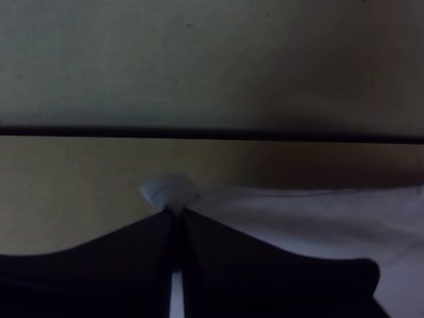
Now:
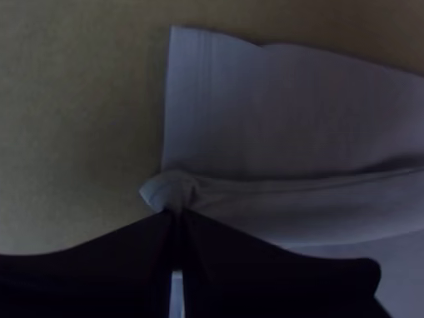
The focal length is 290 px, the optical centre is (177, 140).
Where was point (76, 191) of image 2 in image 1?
out of view
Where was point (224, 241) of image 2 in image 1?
on the gripper
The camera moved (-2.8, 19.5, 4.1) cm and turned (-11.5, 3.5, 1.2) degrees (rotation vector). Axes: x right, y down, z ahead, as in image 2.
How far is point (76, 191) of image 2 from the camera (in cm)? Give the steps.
Same point in image 1: out of view, so can't triangulate
Estimated depth ≈ 12.0 cm
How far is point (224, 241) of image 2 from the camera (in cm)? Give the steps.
Same point in image 1: it moves with the camera, so can't triangulate
Estimated depth ≈ 6.7 cm
